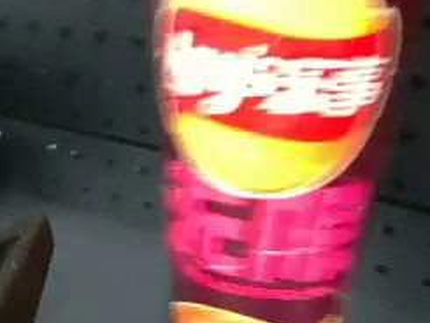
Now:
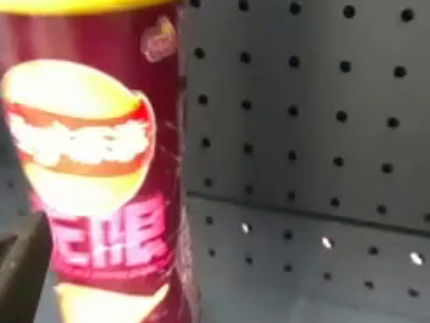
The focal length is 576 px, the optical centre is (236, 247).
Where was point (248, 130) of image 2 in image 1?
[414, 113]
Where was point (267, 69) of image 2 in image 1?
out of view
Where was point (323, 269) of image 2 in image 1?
out of view
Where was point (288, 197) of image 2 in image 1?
out of view
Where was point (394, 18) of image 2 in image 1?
out of view
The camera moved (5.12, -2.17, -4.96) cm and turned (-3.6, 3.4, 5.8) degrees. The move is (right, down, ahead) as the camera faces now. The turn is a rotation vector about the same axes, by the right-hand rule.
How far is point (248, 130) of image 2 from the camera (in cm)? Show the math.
In image 1: (414, 113)
Lens distortion: small
Corrected for the turn = (414, 113) rotated by (3.6, -3.4, -5.8) degrees = (364, 61)
Disparity in x = 364 − 248 = 116 px
Pixels from centre = 364 − 236 = 128 px
Depth = (focal length × move right − pixels from centre × move ahead) / disparity = (576 × 5.12 − 128 × (-4.96)) / 116 = (2949.12 − (-634.88)) / 116 = 3584 / 116 = 30.9 cm
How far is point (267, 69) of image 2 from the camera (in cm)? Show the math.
In image 1: out of view, so can't triangulate
Estimated depth ≈ 28.4 cm
